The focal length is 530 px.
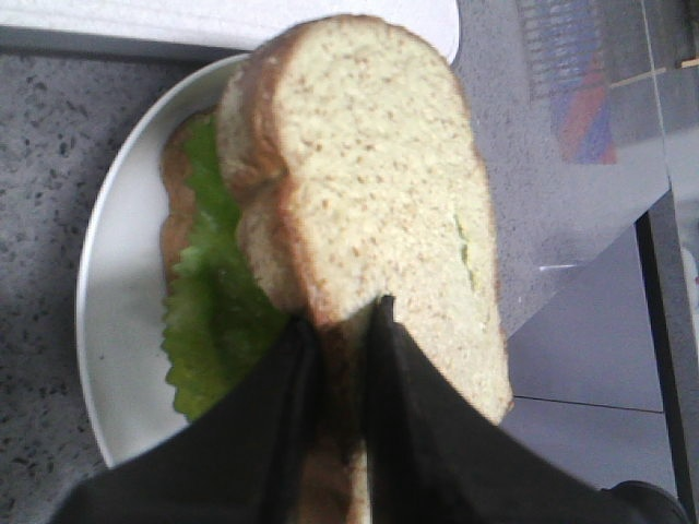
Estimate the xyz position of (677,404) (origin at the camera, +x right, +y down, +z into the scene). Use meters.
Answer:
(0.607, 0.309, 1.002)

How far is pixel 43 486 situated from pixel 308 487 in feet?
0.253

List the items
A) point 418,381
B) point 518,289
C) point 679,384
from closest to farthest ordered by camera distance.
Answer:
point 418,381 → point 518,289 → point 679,384

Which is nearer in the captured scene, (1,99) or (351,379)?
(351,379)

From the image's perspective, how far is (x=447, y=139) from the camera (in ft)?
0.503

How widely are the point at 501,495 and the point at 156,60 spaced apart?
0.542ft

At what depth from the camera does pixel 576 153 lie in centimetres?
50.4

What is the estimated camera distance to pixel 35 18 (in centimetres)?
14.4

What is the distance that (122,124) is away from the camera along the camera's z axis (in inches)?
6.56

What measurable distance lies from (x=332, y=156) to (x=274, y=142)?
0.015 metres

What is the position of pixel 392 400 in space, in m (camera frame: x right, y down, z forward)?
(0.007, 0.028, 0.091)

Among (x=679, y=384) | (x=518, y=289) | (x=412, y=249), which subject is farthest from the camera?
(x=679, y=384)

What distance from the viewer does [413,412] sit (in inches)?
3.14

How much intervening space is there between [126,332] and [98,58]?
0.270 ft

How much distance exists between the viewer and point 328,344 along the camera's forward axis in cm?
11.1

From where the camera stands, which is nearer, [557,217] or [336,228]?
[336,228]

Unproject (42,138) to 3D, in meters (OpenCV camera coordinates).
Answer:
(-0.085, -0.027, 0.149)

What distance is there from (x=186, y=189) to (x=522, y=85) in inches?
13.30

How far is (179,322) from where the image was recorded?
142mm

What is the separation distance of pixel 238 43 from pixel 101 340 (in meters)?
0.115

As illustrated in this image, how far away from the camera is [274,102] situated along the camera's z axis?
10.7cm

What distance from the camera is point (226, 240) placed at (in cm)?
14.3

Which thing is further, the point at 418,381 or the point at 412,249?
the point at 412,249
